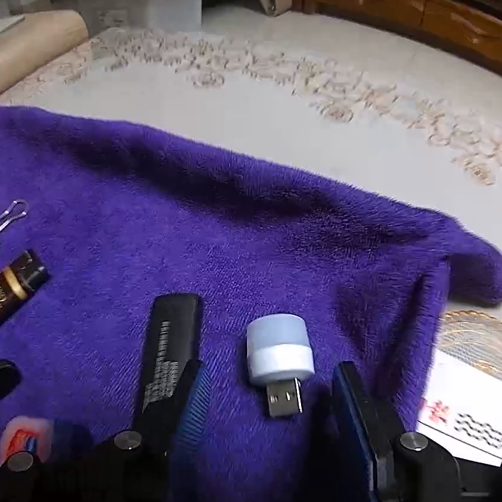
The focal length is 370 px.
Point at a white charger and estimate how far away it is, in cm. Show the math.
Position in the image: (278, 343)
Opposite edges: (275, 314), (286, 415)
Size in the image = sqrt((286 - 275)^2 + (415 - 314)^2) = 102 px
True size ≈ 3.6 cm
Depth = focal length * true size / size in the image = 370 * 3.6 / 102 = 13.1 cm
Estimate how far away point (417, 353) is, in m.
0.111
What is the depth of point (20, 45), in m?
0.286
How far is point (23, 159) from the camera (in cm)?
20.0
